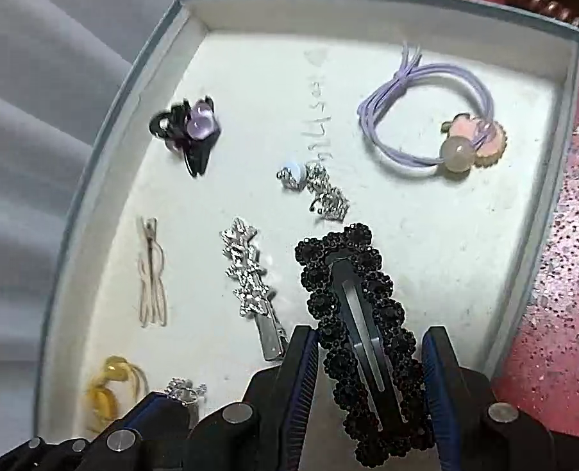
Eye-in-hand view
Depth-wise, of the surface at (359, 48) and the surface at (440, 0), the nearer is the surface at (440, 0).
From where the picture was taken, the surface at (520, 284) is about 11 cm away.
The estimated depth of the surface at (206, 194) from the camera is 19 cm.
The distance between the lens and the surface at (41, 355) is 19 cm.
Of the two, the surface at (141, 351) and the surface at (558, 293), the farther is the surface at (141, 351).
